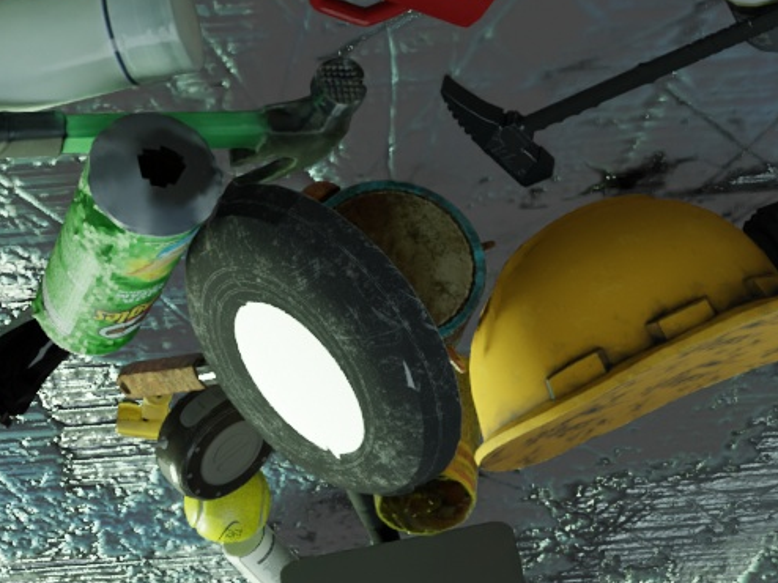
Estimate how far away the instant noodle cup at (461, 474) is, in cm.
102.6
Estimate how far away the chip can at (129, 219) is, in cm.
83.1
